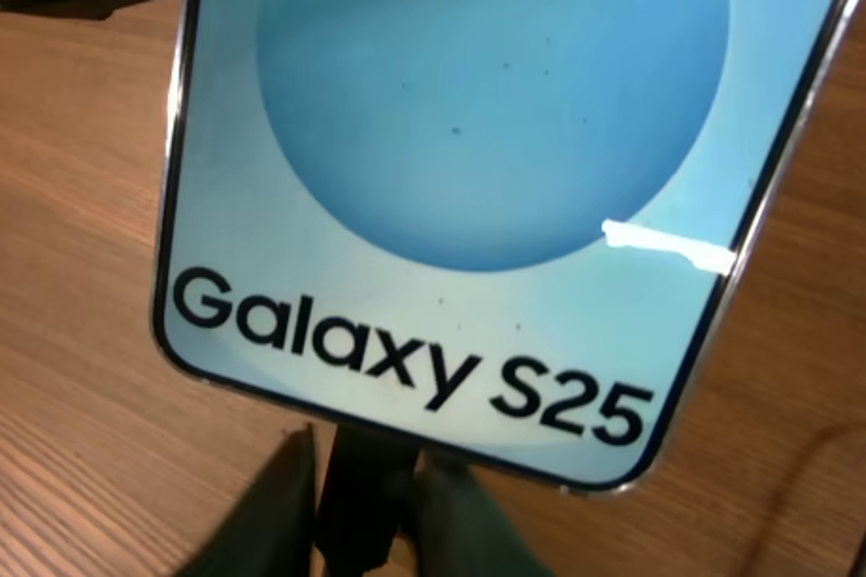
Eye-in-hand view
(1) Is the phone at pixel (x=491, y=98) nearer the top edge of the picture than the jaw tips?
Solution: yes
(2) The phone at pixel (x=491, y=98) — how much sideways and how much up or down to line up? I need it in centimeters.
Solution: 1.4 centimetres right and 5.6 centimetres up
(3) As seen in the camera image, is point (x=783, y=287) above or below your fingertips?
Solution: above
